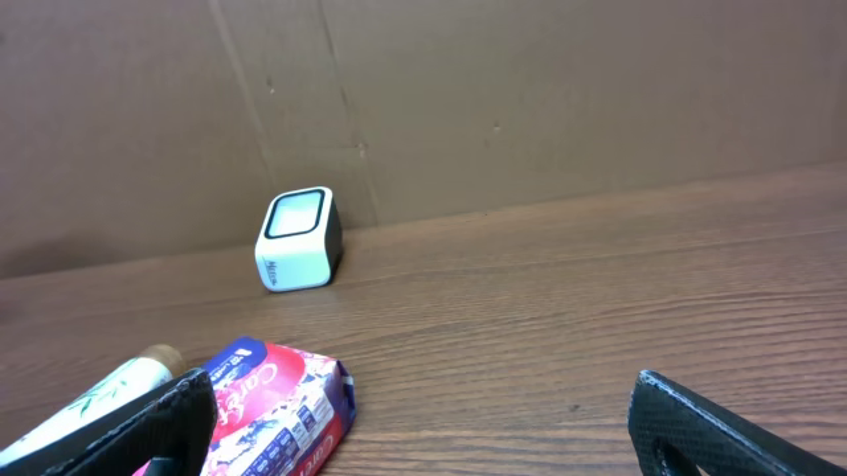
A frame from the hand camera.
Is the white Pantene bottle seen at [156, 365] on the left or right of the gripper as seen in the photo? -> Pretty sure it's left.
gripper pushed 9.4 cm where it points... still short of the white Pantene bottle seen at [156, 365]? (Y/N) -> Y
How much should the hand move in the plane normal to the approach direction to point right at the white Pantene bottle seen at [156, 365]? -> Move the gripper 22.9 cm left and 18.4 cm down.
